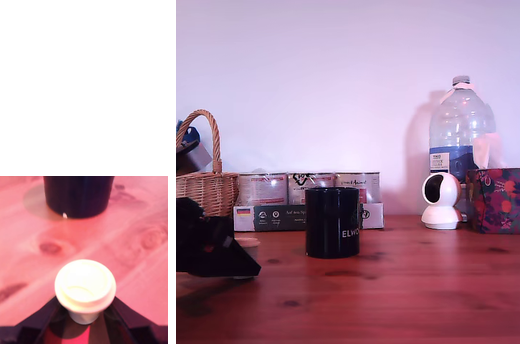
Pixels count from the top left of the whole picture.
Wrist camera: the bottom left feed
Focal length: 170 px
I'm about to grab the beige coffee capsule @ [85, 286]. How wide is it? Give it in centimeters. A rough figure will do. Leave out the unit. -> 3
